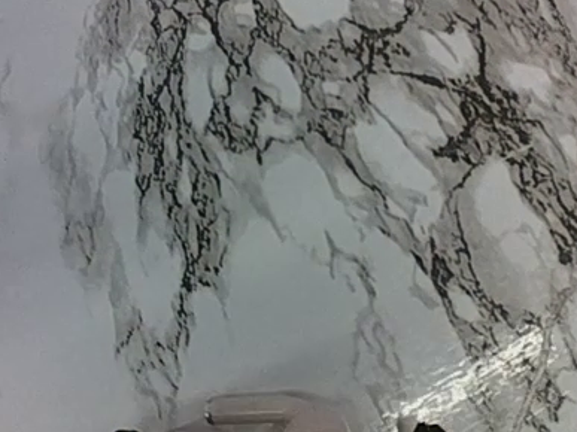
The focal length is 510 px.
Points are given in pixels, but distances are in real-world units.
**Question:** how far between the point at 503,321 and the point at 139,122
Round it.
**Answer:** Approx. 11 centimeters

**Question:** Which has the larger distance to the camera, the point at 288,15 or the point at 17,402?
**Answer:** The point at 288,15

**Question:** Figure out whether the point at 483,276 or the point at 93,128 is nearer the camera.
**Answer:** The point at 483,276

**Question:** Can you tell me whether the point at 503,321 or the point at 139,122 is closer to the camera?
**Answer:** The point at 503,321

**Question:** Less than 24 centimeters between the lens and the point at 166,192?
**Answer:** Yes

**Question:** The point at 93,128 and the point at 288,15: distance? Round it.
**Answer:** Approx. 7 centimeters

